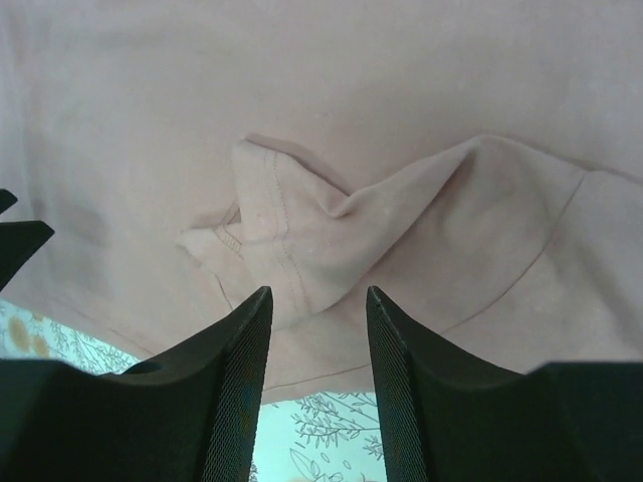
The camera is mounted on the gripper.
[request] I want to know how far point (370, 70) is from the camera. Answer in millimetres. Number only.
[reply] 193
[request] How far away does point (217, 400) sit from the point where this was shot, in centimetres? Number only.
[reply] 7.3
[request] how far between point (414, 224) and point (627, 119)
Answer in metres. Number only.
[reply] 0.094
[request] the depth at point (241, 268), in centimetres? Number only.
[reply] 25.1
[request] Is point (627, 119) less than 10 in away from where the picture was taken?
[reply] yes
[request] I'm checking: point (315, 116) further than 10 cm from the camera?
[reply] yes
